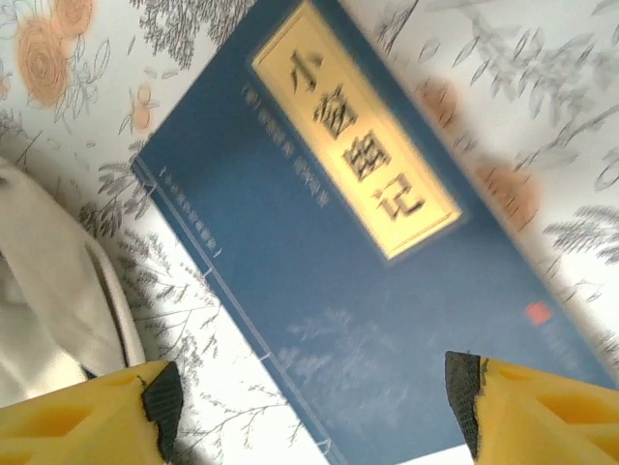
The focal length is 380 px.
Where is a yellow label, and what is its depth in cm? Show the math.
Location: (349, 128)
Edge pixels: (279, 29), (426, 238)
Apparent size = sqrt((426 - 279)**2 + (238 - 29)**2) = 256 px
Real size ~ 9.2 cm
Distance from the camera = focal length * real size / apparent size = 380 * 9.2 / 256 = 13.7 cm
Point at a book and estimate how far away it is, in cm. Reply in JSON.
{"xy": [355, 256], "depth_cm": 14.7}
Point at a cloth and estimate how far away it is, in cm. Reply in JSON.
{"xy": [65, 317], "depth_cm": 18.0}
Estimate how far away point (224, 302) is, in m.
0.184
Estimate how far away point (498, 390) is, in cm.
7.2
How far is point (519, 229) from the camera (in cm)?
13.1
